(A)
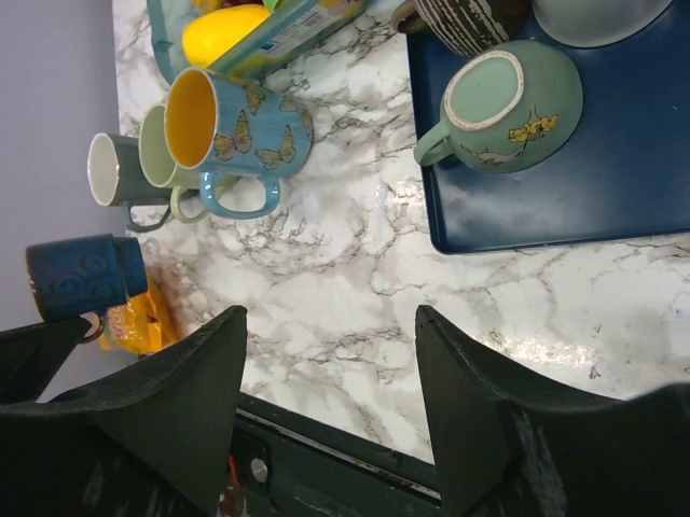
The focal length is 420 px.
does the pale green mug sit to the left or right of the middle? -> left
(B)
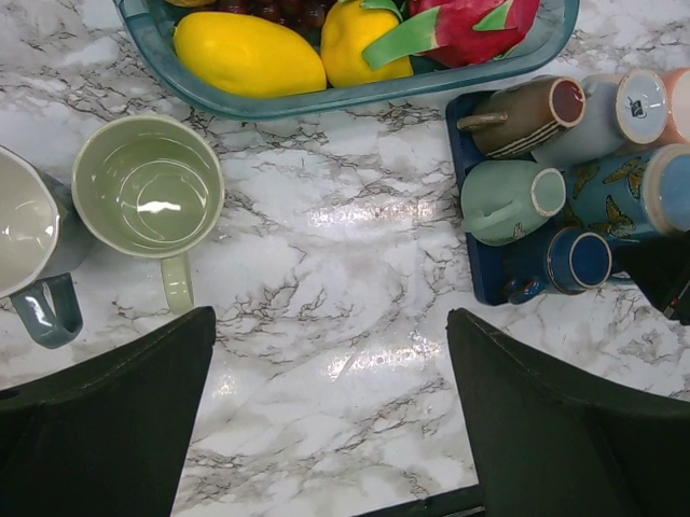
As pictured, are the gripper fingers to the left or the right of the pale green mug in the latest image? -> left
